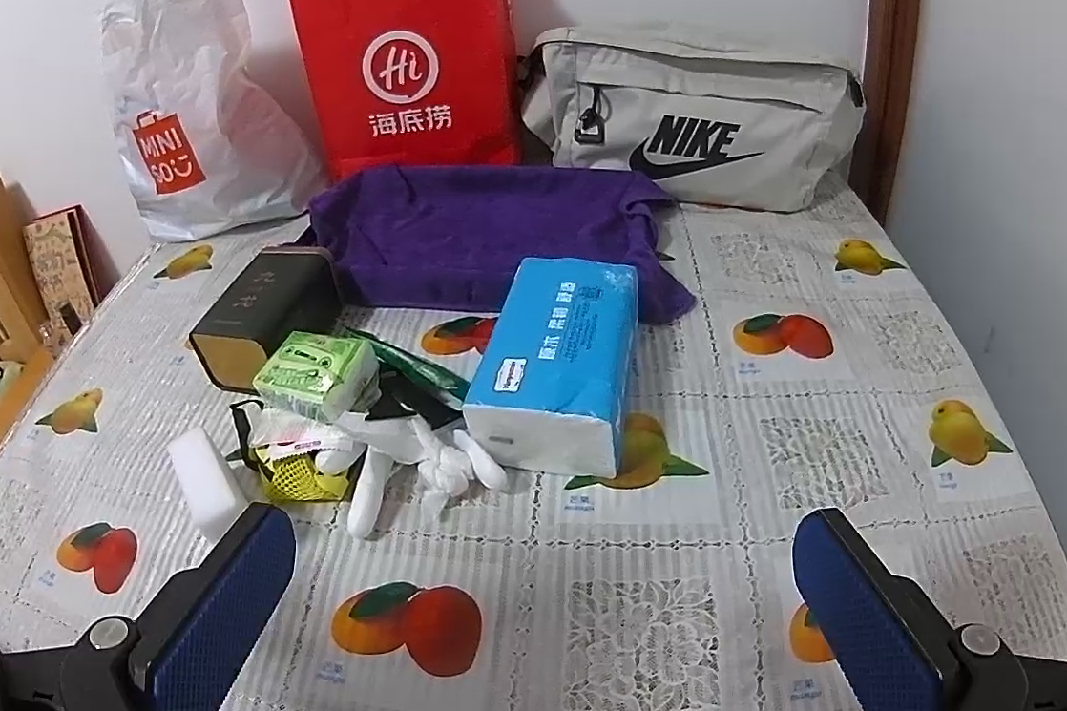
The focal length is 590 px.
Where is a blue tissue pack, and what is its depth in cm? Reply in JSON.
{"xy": [545, 400], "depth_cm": 33.2}
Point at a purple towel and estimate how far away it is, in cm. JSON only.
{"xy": [413, 237], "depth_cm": 58.4}
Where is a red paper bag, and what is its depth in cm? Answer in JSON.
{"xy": [407, 51], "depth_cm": 56.5}
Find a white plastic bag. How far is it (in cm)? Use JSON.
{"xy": [211, 155], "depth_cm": 54.5}
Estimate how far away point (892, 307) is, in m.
0.465
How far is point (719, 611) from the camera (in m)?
0.279
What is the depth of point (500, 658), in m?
0.269
